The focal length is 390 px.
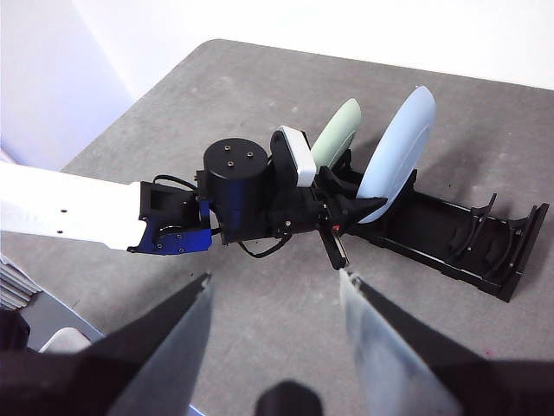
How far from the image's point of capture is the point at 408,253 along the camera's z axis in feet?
1.938

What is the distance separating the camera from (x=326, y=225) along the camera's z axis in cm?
43.0

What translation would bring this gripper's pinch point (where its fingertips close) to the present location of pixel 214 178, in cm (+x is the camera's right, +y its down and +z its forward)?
(-6.5, -5.2, 22.9)

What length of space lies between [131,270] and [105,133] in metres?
0.427

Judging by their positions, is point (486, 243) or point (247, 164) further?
point (486, 243)

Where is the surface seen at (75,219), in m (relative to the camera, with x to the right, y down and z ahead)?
(-0.192, 0.012, 0.362)

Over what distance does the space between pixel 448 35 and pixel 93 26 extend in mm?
1283

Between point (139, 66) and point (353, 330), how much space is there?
156.7cm

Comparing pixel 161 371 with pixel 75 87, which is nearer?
pixel 161 371

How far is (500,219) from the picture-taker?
57.8 cm

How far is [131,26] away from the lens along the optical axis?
51.99 inches

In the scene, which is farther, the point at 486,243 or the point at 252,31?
the point at 252,31

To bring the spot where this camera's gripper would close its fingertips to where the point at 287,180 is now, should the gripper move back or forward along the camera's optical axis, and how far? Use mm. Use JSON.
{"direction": "forward", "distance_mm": 250}

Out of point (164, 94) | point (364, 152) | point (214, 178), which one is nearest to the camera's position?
point (214, 178)

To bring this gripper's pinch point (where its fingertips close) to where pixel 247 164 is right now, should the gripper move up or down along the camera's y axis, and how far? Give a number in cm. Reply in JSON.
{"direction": "up", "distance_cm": 6.6}

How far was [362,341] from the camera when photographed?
0.360ft

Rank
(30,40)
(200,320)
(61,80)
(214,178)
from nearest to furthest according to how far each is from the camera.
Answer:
1. (200,320)
2. (214,178)
3. (30,40)
4. (61,80)

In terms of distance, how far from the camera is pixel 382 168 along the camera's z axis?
441 millimetres

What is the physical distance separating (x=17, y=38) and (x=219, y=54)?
0.704 metres

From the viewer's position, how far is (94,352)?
78 millimetres

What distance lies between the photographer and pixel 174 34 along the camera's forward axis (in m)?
1.221

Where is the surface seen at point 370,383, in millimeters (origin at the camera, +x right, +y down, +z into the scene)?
(23, 47, 105)

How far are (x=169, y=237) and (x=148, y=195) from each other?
49 mm

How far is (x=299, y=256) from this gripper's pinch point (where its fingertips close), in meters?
0.510

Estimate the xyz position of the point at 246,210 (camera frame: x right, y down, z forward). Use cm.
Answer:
(-3.7, 0.3, 38.7)

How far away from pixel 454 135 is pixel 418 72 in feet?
0.678

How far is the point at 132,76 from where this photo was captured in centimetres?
154.8
